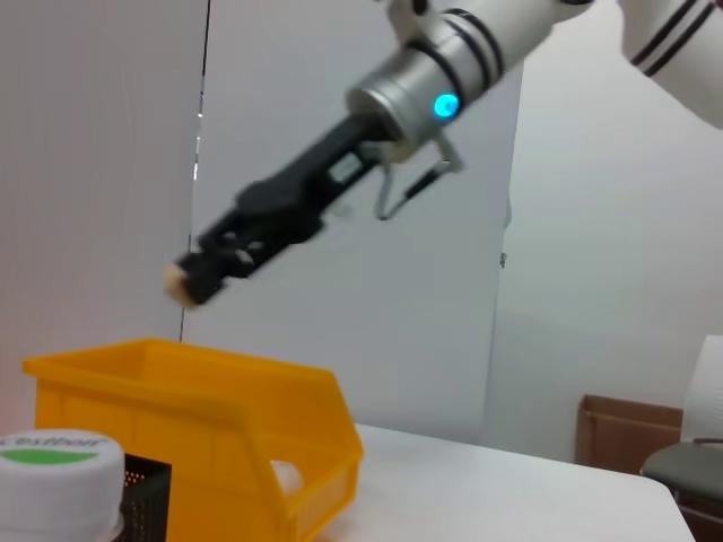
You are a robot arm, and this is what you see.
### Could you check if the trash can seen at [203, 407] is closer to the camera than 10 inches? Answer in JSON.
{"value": false}

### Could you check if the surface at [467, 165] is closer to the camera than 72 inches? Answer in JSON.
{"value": true}

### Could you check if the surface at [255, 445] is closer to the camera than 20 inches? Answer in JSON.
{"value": true}

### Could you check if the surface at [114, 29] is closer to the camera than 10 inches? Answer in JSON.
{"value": false}

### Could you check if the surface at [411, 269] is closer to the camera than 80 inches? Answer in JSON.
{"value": true}

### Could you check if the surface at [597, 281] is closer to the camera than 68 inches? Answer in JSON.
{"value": false}

